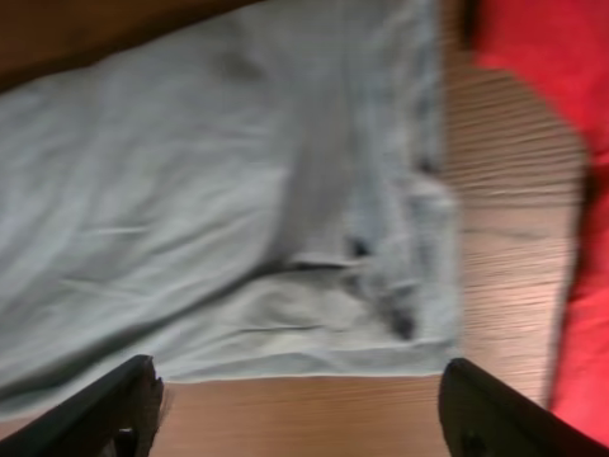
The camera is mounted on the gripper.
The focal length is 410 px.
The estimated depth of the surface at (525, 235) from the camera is 16.3 centimetres.
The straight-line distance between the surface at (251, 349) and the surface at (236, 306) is 2.4 centimetres.
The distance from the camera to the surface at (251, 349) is 19.0 centimetres.
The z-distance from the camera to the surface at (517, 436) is 6.5 centimetres.
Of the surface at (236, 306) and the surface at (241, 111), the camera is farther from the surface at (236, 306).
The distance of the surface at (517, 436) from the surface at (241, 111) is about 13.1 centimetres.
